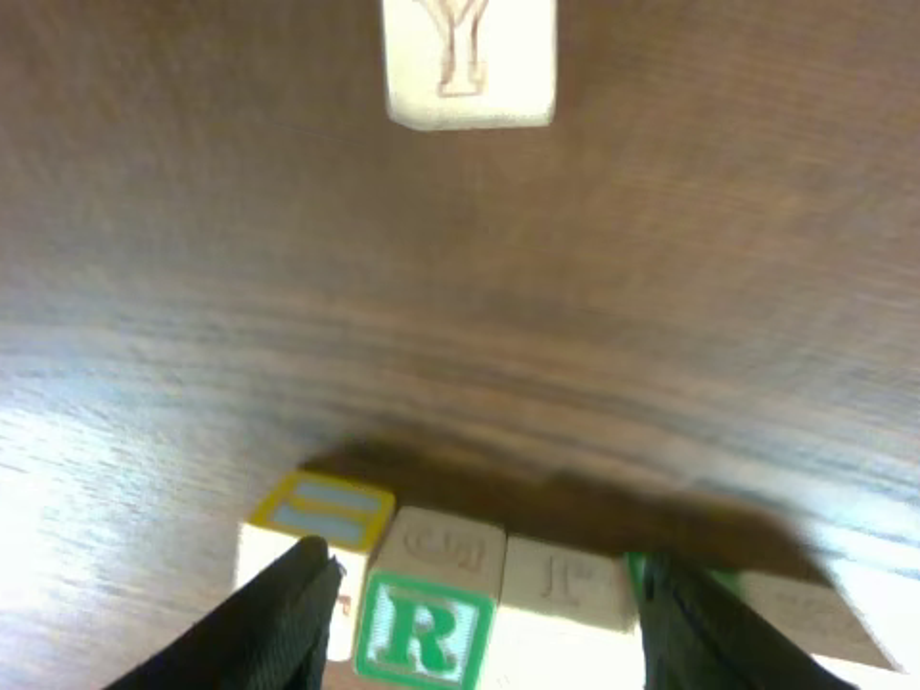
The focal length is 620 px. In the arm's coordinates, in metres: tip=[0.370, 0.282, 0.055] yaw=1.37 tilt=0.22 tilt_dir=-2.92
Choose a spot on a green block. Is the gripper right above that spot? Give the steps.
Green block: at (426, 621)
Going straight down, the gripper lands at: (508, 420)
Offset right in the picture ≈ -0.016 m
Offset up in the picture ≈ -0.038 m
Picture right, in the arm's axes = (cos(yaw), sin(yaw)) = (cos(1.37), sin(1.37)) = (0.199, 0.980)
Picture up, in the arm's axes = (-sin(yaw), cos(yaw)) = (-0.980, 0.199)
Move = offset right · picture right + offset up · picture up = -0.016 · (0.199, 0.980) + (-0.038) · (-0.980, 0.199) = (0.034, -0.023) m
Goal = tip + move = (0.370, 0.282) + (0.034, -0.023) = (0.404, 0.259) m
Distance to move = √(0.034² + (-0.023)²) = 0.041 m
Lined up (within 0.02 m)? 0.041 ≥ 0.02, so no
